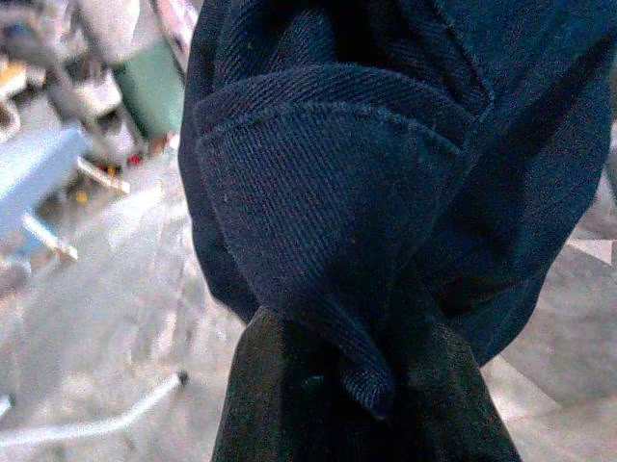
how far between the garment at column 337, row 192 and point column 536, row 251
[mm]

Around 70 mm.

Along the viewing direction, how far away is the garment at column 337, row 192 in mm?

Depth: 56 mm.

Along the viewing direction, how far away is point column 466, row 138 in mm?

Approximately 65 mm.

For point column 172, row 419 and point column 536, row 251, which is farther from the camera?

Probably point column 172, row 419.

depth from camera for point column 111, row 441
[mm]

The camera is 982 mm from point column 111, row 441.

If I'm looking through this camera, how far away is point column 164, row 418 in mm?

It's roughly 1003 mm from the lens.

